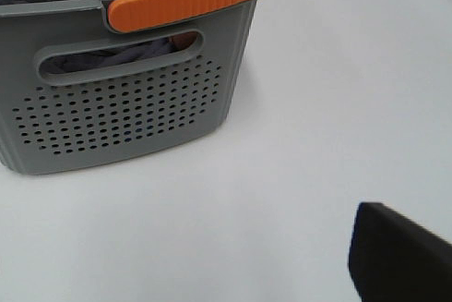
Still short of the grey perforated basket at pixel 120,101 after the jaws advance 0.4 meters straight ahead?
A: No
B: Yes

A

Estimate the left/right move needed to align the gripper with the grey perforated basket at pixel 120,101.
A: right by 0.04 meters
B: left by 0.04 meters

B

